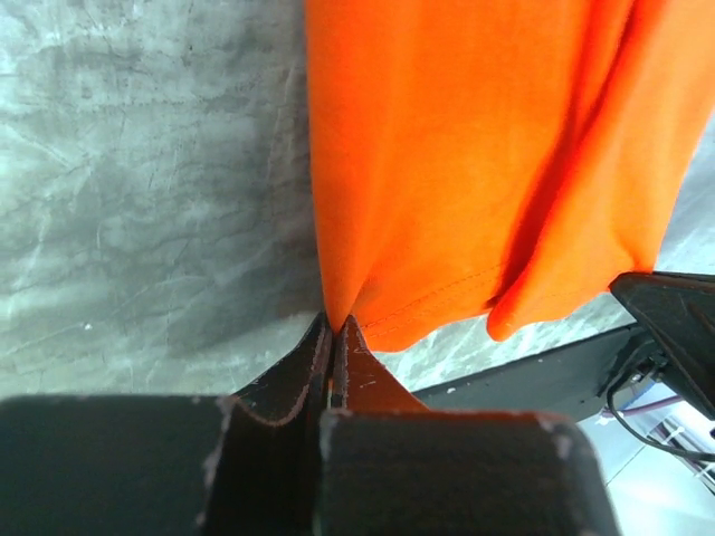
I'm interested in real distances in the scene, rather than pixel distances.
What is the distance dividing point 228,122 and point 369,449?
9.7 centimetres

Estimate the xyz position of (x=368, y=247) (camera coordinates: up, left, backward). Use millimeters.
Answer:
(8, -4, -145)

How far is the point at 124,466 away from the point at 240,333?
0.408 feet

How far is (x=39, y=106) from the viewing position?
8.9 cm

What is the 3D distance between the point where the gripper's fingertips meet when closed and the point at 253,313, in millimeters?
29

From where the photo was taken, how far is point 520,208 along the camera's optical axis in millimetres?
176

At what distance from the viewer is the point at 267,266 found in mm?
141

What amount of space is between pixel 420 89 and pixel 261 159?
5.1 cm

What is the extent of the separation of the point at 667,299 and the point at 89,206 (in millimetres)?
240

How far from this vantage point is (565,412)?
382 millimetres

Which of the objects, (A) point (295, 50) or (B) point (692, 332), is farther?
(B) point (692, 332)

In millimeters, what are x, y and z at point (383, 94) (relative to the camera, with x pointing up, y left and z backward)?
(48, -8, -118)

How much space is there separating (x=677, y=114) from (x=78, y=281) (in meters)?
0.23

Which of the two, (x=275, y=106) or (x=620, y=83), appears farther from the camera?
(x=620, y=83)

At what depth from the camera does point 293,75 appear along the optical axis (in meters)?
0.11

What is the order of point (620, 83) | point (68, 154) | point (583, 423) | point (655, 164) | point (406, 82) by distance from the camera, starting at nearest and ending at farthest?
point (68, 154) → point (406, 82) → point (620, 83) → point (655, 164) → point (583, 423)

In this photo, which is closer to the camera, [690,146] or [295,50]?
[295,50]

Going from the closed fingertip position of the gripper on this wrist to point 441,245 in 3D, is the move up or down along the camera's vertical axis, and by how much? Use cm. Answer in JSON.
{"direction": "up", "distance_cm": 2.7}

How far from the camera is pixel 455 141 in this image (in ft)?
0.47

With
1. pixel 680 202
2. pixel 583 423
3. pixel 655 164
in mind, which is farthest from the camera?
pixel 583 423

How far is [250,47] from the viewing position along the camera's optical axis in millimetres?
101

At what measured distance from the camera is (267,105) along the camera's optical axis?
0.11m

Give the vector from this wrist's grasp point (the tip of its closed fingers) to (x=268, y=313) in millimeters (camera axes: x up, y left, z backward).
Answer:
(3, 25, -4)

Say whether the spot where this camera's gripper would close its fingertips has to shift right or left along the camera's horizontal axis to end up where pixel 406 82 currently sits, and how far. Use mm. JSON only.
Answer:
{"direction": "right", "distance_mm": 20}

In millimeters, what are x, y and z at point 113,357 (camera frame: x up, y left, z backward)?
(-27, 75, -133)

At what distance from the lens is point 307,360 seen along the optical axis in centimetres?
10.0

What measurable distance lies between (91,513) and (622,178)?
219mm
